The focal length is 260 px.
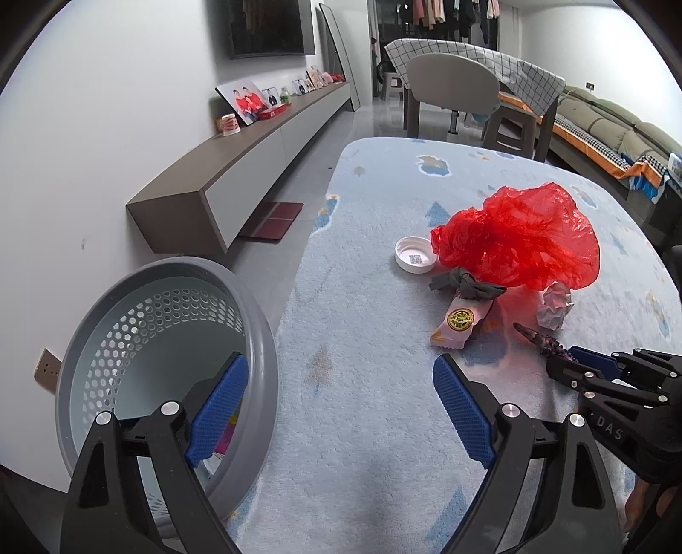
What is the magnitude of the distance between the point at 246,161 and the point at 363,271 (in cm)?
64.9

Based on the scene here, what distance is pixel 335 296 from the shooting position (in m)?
0.21

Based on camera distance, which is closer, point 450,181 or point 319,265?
point 319,265

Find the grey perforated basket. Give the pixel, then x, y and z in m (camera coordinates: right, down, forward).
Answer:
(256, 324), at (-0.060, 0.027, 0.175)

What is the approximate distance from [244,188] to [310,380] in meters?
0.70

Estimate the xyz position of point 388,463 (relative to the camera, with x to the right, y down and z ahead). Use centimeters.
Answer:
(2.8, 10.6, 12.7)

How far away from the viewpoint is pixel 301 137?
3.652 ft

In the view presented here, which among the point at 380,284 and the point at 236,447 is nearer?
the point at 236,447

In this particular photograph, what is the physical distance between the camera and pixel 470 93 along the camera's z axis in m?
0.68

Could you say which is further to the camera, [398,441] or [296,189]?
[296,189]

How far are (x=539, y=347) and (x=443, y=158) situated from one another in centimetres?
36.4

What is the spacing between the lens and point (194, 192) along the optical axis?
1.667ft

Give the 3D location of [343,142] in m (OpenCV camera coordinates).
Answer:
(0.013, -1.039, 1.710)

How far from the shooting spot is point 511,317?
188mm

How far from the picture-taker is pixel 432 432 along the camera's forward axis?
5.43 inches

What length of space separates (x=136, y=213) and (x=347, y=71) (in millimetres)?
2939

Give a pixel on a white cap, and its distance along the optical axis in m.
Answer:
[416,255], 0.240 m

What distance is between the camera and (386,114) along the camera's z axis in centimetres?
239.9

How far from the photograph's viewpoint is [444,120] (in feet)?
7.54
